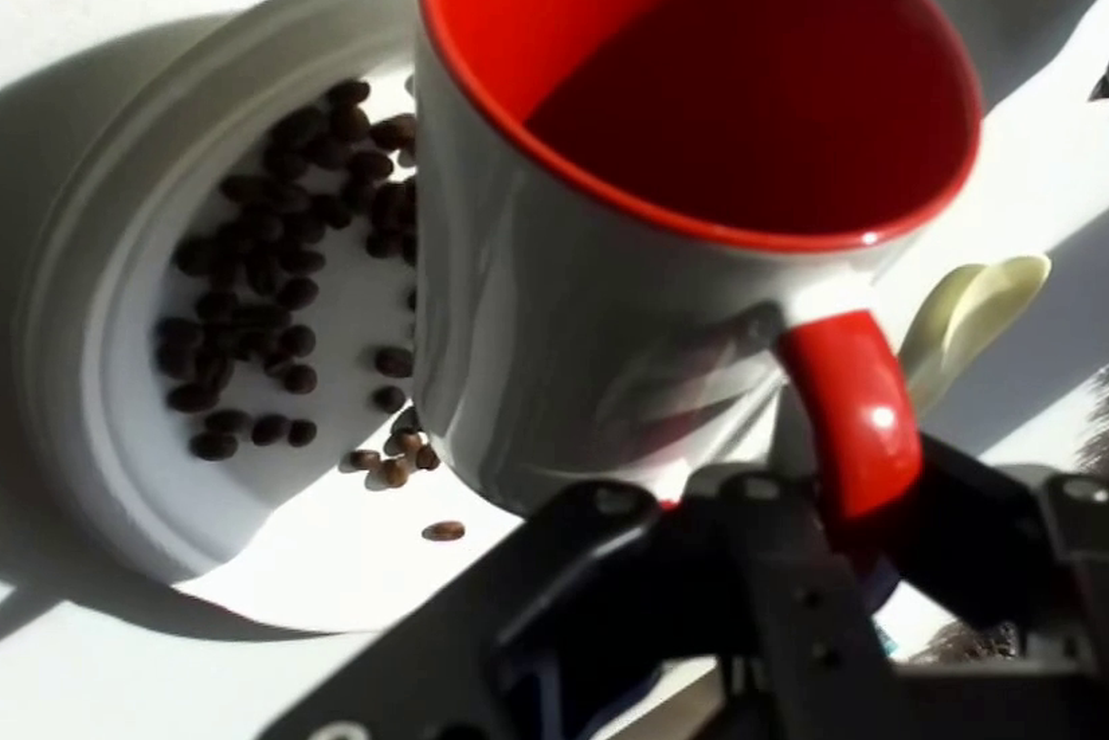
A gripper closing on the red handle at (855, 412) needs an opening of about 14 mm.
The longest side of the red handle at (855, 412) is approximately 26 mm.
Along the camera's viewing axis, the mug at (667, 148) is 186 mm out.
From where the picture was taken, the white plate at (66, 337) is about 226 mm away.
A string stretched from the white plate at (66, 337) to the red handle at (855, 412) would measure 188 mm.
